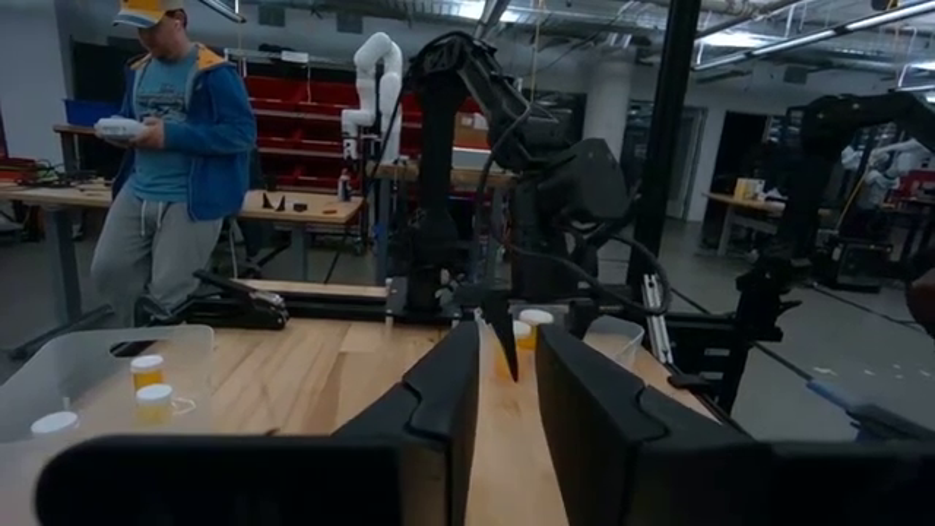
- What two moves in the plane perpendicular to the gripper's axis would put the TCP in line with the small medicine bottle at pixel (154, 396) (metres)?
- left 0.280 m, down 0.184 m
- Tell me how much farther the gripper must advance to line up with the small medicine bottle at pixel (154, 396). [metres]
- roughly 0.239 m
